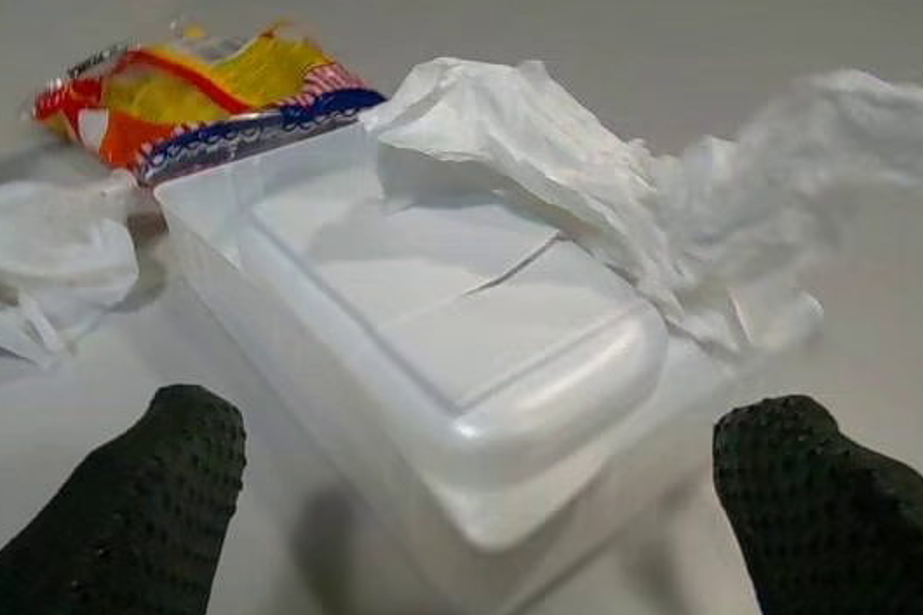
Ignore everything else; how wide is the white foam box in millimeters? No need to be exact. Answer in a sentence. Answer: The span of the white foam box from edge to edge is 79 millimetres.
Camera distance of the white foam box in millimeters? No need to be exact. Answer in a sentence. Answer: The white foam box lies at roughly 137 millimetres from the camera.
camera to the white tissue at (18, 265) distance pls
[millimeters] No need to be exact. Answer in a sentence. Answer: The white tissue at (18, 265) lies at roughly 178 millimetres from the camera.
